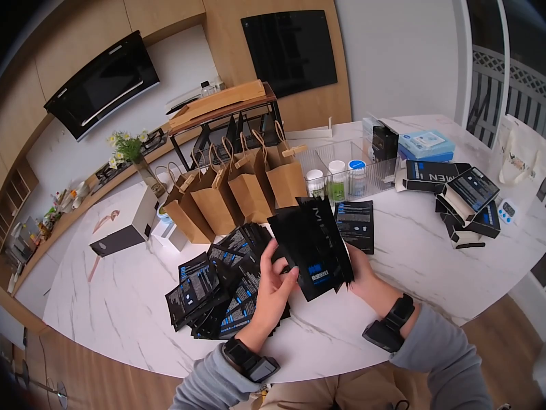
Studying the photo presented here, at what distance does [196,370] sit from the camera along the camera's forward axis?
0.834 feet

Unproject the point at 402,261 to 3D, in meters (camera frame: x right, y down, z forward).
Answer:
(0.271, 0.117, 0.366)

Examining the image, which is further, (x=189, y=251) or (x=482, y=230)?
(x=189, y=251)

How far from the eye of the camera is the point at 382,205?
486 mm

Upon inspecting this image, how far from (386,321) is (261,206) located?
1.253ft

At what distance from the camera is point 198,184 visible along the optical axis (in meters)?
0.48

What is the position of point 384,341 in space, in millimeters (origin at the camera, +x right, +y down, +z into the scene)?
(177, 220, 248)

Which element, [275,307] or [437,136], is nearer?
[275,307]

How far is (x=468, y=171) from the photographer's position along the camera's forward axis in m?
0.36

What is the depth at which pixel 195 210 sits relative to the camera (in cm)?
48.5

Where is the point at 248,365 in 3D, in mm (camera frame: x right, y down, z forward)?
(-44, 260, 267)

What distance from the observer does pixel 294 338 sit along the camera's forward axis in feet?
1.04

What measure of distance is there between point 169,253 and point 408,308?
1.972 ft

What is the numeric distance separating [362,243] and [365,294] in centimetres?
14.9

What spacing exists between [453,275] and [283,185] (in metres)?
0.44

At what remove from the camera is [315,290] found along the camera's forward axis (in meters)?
0.31

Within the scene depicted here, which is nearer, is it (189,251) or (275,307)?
(275,307)

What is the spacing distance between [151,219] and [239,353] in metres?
0.61

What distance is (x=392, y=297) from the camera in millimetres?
283

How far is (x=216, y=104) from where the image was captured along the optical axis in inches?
20.41

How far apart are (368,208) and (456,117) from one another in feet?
3.57
